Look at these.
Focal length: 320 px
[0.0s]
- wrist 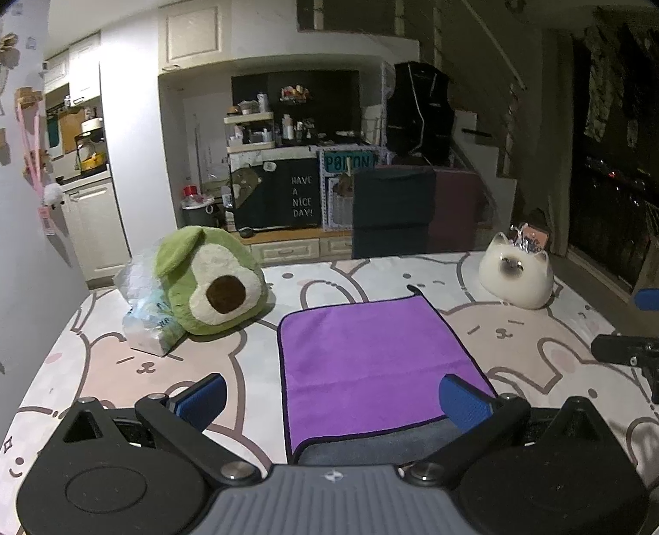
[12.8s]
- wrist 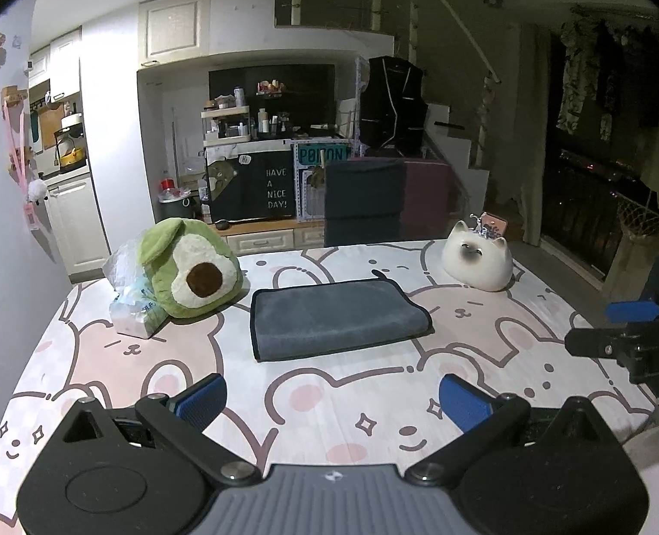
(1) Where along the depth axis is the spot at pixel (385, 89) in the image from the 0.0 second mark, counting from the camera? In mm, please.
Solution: ~1805 millimetres
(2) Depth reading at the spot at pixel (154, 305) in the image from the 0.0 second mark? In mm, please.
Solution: ~466 millimetres
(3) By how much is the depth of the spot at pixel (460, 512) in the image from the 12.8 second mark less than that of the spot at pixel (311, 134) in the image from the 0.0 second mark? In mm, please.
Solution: 1997 millimetres
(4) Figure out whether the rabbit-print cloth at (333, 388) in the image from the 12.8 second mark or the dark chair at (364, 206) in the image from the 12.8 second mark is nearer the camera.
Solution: The rabbit-print cloth
